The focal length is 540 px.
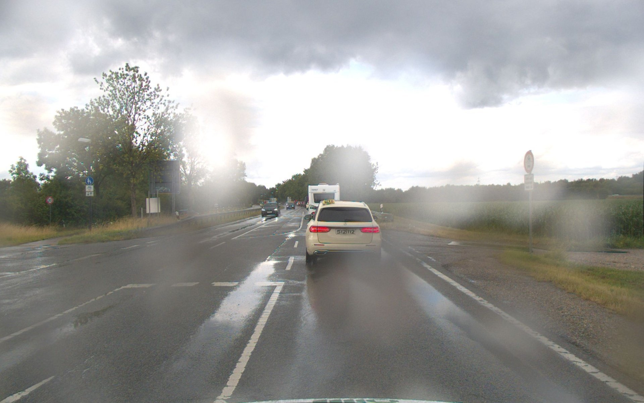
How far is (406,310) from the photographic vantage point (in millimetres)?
7479

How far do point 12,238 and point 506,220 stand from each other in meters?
27.2

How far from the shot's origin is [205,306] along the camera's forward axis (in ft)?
25.8

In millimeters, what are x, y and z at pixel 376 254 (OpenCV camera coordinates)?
(1116, 1222, 12300)

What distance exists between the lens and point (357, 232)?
1232cm

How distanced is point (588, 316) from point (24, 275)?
11.7 metres

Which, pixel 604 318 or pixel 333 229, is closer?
pixel 604 318

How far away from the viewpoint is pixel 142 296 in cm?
894

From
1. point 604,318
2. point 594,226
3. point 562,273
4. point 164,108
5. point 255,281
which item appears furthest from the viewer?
point 164,108

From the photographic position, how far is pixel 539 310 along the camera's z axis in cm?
798

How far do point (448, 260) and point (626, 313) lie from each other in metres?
5.86

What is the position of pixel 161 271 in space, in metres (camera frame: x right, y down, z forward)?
(-3.73, 1.57, 12.22)

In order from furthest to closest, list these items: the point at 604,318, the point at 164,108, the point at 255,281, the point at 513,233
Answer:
the point at 164,108 → the point at 513,233 → the point at 255,281 → the point at 604,318

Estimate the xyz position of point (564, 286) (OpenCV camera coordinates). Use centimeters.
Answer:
(454, 161, 1036)

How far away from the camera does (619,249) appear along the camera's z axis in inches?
846

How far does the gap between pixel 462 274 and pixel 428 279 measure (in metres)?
1.53

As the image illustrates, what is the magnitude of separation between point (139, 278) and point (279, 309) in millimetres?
4650

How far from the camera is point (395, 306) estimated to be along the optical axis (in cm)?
787

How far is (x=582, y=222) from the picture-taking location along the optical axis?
79.5ft

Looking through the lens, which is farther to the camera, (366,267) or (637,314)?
(366,267)

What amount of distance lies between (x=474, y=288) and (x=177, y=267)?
6973 mm

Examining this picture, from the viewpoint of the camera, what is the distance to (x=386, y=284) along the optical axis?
9.99 m
